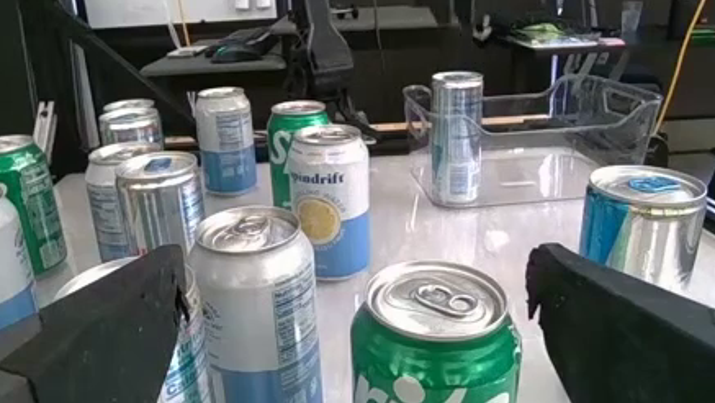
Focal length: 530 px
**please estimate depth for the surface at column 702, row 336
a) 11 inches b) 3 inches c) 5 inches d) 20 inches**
b) 3 inches

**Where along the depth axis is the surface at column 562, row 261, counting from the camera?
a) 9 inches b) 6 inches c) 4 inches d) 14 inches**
c) 4 inches

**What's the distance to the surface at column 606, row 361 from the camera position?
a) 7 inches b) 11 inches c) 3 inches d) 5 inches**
c) 3 inches

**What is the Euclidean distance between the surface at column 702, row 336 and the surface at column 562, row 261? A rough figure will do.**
1 inch.

